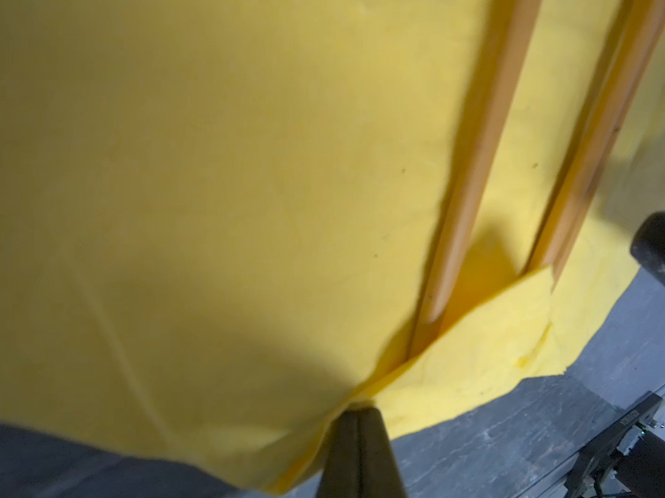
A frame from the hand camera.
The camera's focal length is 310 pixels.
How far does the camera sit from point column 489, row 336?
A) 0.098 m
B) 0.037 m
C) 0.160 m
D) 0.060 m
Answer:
A
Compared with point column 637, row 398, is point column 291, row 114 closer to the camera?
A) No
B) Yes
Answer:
B
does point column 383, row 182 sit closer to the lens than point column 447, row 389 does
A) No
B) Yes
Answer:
B
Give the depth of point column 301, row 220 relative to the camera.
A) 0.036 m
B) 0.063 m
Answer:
B
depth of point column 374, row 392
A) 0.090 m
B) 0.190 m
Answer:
A
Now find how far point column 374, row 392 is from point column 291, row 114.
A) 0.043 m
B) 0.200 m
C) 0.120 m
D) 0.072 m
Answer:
D
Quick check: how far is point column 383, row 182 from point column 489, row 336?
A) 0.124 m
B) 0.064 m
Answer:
B
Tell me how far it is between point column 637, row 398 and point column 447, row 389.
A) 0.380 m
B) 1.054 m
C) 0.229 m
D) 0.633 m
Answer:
A
